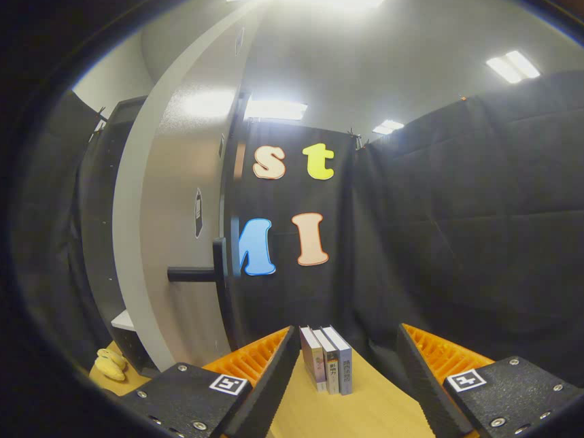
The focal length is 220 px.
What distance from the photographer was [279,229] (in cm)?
123.8

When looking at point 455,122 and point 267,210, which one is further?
point 267,210

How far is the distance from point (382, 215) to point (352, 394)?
3.219ft

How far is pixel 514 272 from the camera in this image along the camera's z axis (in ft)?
1.347

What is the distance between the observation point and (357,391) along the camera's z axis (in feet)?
1.456

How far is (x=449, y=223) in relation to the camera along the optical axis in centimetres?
70.9

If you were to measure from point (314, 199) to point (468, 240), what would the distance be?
88.6cm

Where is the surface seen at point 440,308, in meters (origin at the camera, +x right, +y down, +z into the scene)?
(0.579, 0.416, 0.679)

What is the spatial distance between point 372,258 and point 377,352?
23.44 inches

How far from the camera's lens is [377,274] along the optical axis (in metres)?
1.054

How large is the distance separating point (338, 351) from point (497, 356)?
60.2 cm

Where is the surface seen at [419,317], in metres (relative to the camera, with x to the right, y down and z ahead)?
(0.542, 0.510, 0.779)

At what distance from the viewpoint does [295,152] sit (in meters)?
1.370

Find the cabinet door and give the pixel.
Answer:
(180, 252)

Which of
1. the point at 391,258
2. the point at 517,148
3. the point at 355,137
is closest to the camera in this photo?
the point at 517,148

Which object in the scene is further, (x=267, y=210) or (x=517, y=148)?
(x=267, y=210)

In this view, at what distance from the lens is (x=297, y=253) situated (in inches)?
48.06

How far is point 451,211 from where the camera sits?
0.703 metres

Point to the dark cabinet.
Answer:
(102,239)

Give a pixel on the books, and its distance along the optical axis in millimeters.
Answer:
[328, 356], 442 millimeters
